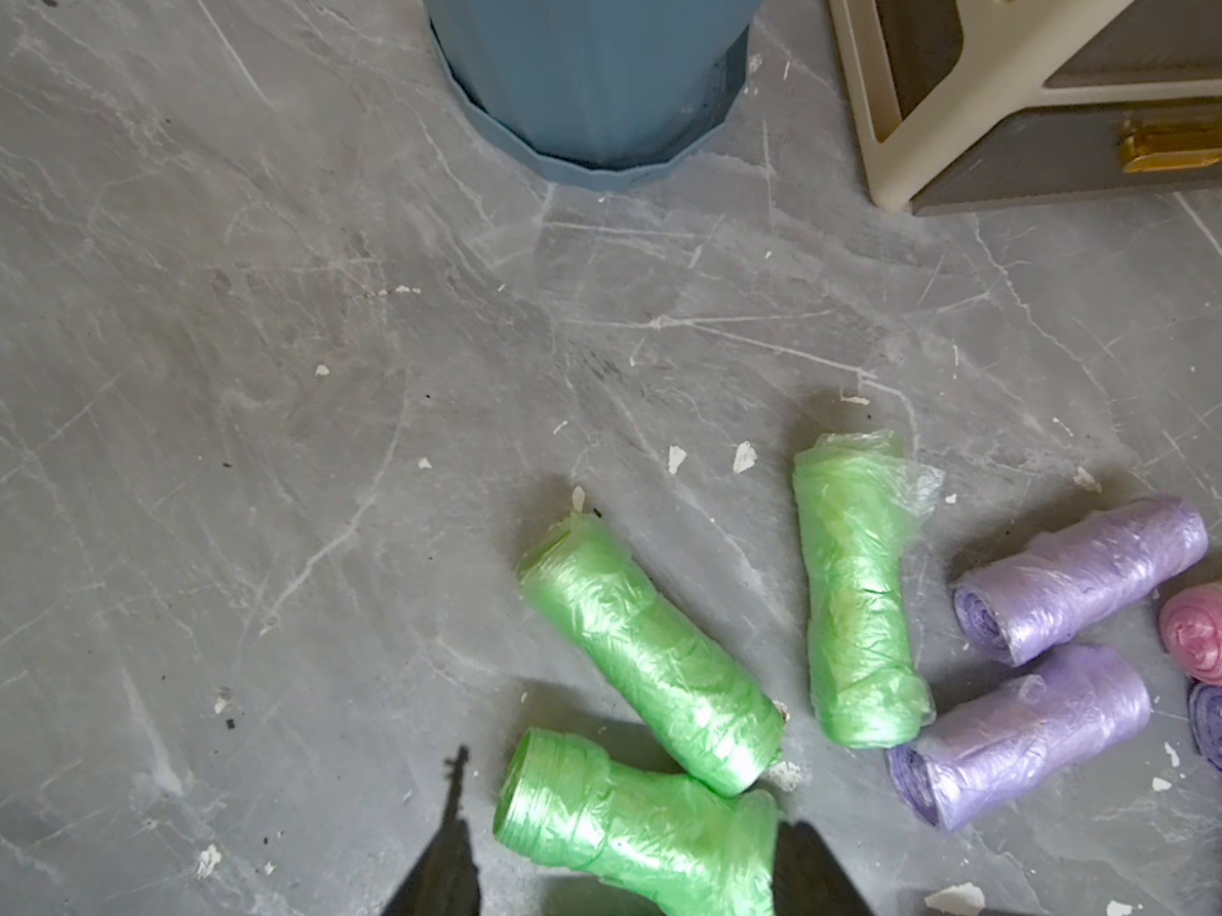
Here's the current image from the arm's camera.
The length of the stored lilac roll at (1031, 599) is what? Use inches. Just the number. 4
